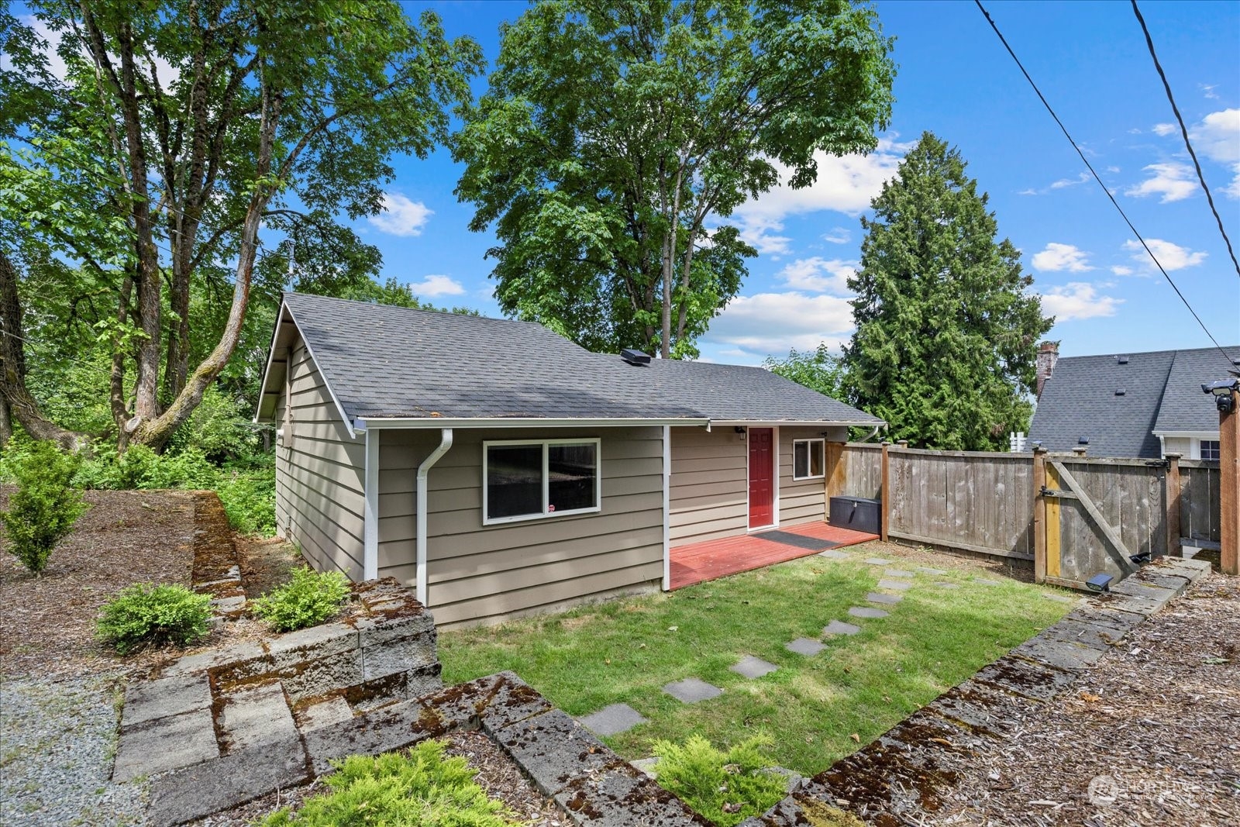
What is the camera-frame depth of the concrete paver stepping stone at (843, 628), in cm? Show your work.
Edge pixels: (823, 628), (859, 629)
Physical span across the line of sight ≈ 37.4 cm
Apparent span = √((859 - 823)² + (629 - 628)²) = 36 px
Focal length ≈ 520 px
Depth = focal length × physical span / apparent span = 520 × 37.4 / 36 = 540.2 cm
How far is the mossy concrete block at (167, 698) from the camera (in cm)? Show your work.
Edge pixels: (124, 708), (210, 686)
Physical span across the line of sight ≈ 39.1 cm
Apparent span = √((210 - 124)² + (708 - 686)²) = 89 px
Depth = focal length × physical span / apparent span = 520 × 39.1 / 89 = 228.4 cm
